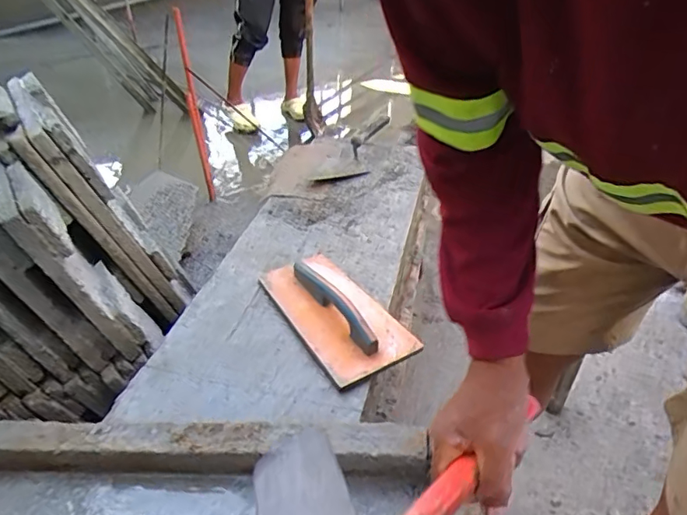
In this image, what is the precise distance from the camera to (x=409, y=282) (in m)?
1.216

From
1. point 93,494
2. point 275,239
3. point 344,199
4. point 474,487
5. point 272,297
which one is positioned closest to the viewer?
point 474,487

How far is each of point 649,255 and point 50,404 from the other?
3.059 feet

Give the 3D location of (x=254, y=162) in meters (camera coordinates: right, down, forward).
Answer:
(-0.484, -0.515, 2.789)

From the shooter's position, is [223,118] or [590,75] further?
[223,118]

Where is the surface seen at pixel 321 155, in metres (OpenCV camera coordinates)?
(-0.059, -0.274, 1.374)

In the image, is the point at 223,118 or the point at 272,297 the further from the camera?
the point at 223,118

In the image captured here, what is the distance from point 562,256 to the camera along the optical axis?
64.1 cm

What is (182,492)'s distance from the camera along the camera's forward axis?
2.011 feet

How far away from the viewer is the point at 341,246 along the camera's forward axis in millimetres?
1067

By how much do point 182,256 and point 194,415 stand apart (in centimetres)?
95.9

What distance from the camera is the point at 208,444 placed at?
616mm

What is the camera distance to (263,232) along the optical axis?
43.31 inches

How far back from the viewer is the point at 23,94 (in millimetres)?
999

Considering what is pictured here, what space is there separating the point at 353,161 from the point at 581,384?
0.824 metres

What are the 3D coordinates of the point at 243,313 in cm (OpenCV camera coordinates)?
(-17.5, 9.9, 90.0)

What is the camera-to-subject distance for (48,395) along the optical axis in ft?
2.884

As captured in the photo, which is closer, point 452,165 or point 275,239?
point 452,165

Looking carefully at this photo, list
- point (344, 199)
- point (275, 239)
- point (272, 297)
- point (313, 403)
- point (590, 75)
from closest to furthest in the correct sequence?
point (590, 75) < point (313, 403) < point (272, 297) < point (275, 239) < point (344, 199)

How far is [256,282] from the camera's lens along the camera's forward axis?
96.0cm

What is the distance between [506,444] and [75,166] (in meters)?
0.832

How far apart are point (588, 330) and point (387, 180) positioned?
71.1 cm

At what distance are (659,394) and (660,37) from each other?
1.318 meters
